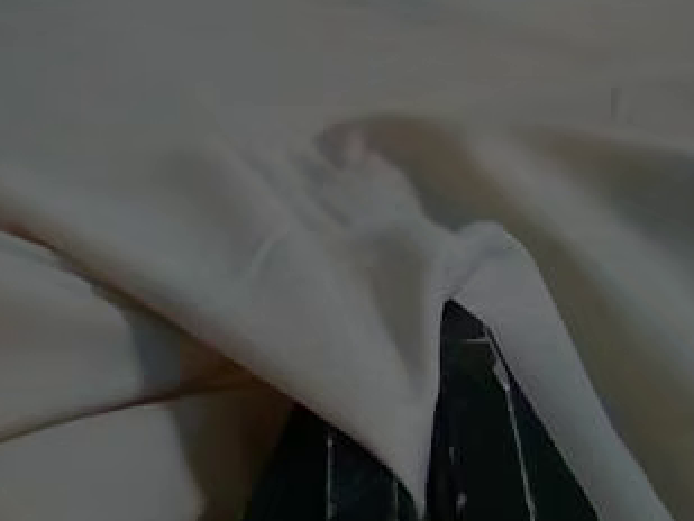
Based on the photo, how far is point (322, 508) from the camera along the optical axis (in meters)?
0.08

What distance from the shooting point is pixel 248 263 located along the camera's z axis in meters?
0.10

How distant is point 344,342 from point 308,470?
15 millimetres

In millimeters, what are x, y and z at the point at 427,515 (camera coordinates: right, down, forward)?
(7, 21, 75)

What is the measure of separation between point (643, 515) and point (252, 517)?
47mm

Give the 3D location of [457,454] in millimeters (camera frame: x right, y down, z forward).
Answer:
(9, 16, 79)

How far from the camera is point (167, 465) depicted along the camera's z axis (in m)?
0.09

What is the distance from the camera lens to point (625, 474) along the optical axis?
0.337ft

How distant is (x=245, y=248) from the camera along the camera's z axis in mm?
108

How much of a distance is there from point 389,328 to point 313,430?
0.048 feet

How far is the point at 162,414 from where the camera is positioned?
3.84 inches

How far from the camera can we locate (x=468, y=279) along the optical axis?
0.348 ft

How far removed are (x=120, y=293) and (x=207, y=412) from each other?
0.02m

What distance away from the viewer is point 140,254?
11.5 centimetres

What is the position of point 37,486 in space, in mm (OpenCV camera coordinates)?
(-32, 23, 93)

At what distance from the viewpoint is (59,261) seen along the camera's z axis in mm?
121
